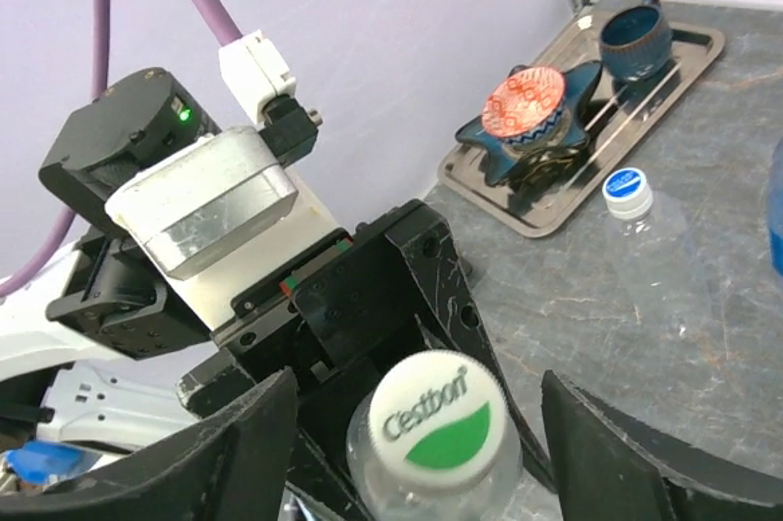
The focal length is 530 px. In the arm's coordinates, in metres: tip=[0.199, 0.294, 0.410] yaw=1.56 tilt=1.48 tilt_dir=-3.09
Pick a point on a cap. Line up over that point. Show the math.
Cap: at (439, 422)
Where the gripper would land: (531, 462)
Error right in the image: about 0.014 m (as if seen from straight overhead; perspective puts the point's pixel left of the landing spot)
Error up in the image: about -0.020 m (as if seen from straight overhead; perspective puts the point's pixel above the landing spot)
Image right, in the arm's axes = (cos(yaw), sin(yaw)) = (cos(1.56), sin(1.56)) = (0.011, 1.000)
Image up, in the arm's axes = (-sin(yaw), cos(yaw)) = (-1.000, 0.011)
Move = error right * image right + error up * image up = 0.014 * (0.011, 1.000) + (-0.020) * (-1.000, 0.011) = (0.020, 0.014) m
Target = tip + move = (0.199, 0.294) + (0.020, 0.014) = (0.219, 0.308) m
Length of the move = sqrt(0.020^2 + 0.014^2) = 0.024 m
Lined up already (within 0.02 m)? 0.024 >= 0.02, so no
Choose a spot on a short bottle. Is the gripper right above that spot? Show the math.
Short bottle: at (650, 245)
Where the gripper would land: (531, 462)
Error right in the image: about 0.060 m
Error up in the image: about 0.193 m
Image right, in the arm's axes = (cos(yaw), sin(yaw)) = (cos(1.56), sin(1.56)) = (0.011, 1.000)
Image up, in the arm's axes = (-sin(yaw), cos(yaw)) = (-1.000, 0.011)
Move = error right * image right + error up * image up = 0.060 * (0.011, 1.000) + 0.193 * (-1.000, 0.011) = (-0.192, 0.062) m
Target = tip + move = (0.199, 0.294) + (-0.192, 0.062) = (0.007, 0.356) m
Length of the move = sqrt((-0.192)^2 + 0.062^2) = 0.202 m
Lined up (within 0.02 m)? 0.202 >= 0.02, so no
